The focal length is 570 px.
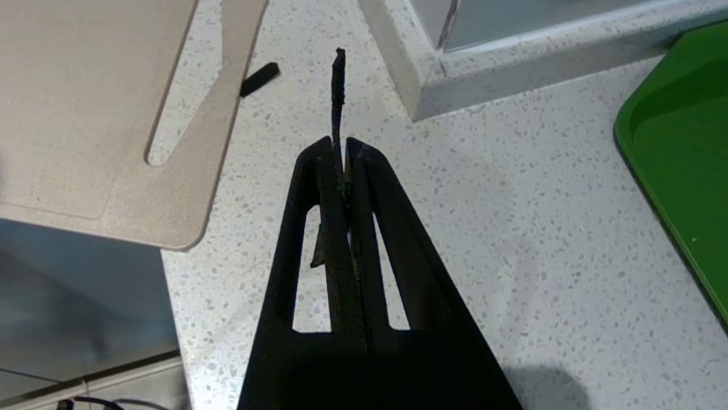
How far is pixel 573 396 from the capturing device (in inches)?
12.35

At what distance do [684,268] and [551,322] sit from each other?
8.8cm

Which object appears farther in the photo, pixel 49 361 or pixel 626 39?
pixel 49 361

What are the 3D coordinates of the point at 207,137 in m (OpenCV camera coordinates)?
(-0.098, -0.042, 0.340)

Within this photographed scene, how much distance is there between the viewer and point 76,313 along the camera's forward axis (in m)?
0.624

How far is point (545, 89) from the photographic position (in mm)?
382

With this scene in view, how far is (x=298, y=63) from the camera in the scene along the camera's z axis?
368 mm

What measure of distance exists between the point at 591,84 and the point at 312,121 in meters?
0.185

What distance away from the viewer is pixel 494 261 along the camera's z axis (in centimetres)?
33.5

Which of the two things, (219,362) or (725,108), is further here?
(725,108)

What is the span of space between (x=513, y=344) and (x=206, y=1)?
29.5cm

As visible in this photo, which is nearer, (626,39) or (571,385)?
(571,385)

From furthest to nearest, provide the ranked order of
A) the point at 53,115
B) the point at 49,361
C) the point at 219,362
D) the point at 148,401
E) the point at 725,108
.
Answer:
the point at 148,401 → the point at 49,361 → the point at 725,108 → the point at 53,115 → the point at 219,362

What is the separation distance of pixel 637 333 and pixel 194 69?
1.002 feet

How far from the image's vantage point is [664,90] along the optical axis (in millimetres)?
371

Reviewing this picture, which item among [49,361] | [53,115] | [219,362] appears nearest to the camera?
[219,362]

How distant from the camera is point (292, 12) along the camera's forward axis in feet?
1.257

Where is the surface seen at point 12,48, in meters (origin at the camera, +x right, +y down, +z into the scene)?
(-0.240, -0.106, 0.350)

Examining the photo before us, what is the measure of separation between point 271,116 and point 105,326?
52.7 cm

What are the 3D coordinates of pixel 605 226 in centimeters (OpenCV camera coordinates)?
(13.9, 1.2, 35.2)

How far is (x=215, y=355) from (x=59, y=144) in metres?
0.165

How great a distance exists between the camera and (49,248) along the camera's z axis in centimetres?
42.1

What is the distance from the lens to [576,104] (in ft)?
1.247
